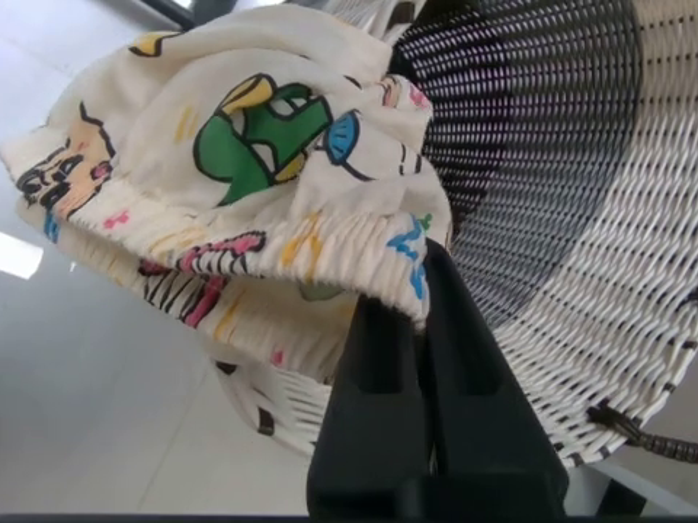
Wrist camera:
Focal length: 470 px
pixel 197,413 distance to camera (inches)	26.8
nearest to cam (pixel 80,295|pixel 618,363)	pixel 618,363
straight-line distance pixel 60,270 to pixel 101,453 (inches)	10.1
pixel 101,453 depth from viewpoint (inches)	24.8
